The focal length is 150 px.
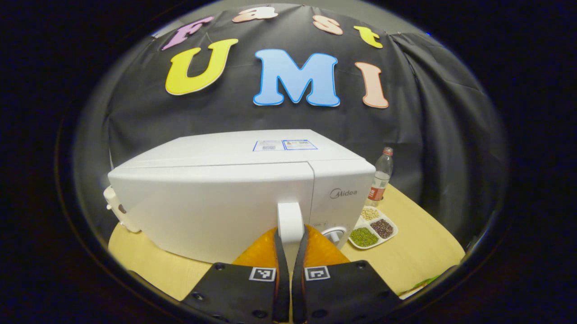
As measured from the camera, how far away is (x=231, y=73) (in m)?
0.42

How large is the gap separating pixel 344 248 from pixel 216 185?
0.33 metres

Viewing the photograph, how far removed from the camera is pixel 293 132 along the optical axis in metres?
0.33

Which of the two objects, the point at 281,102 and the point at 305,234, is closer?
the point at 305,234

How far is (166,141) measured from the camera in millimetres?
436

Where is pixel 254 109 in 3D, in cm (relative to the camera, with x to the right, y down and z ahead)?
(-13.2, -24.3, 49.4)

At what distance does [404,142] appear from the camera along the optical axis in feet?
2.01

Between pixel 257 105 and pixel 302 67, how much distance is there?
269mm

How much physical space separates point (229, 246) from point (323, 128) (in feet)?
1.81

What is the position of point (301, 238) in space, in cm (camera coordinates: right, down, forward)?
(1.1, 7.4, 11.3)

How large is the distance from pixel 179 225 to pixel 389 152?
524 mm

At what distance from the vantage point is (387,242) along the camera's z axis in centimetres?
26.1

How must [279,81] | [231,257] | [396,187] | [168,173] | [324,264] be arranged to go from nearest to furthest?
[324,264], [168,173], [231,257], [279,81], [396,187]

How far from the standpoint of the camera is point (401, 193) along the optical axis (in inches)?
18.02

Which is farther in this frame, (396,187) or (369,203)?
(396,187)

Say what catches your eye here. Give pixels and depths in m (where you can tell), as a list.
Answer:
- pale wooden table (423,252)
- white microwave oven (216,198): 0.124 m
- clear plastic bottle (380,180)
- divided snack tray (373,227): 0.315 m

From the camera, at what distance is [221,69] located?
0.39m

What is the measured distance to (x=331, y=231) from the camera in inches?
6.45
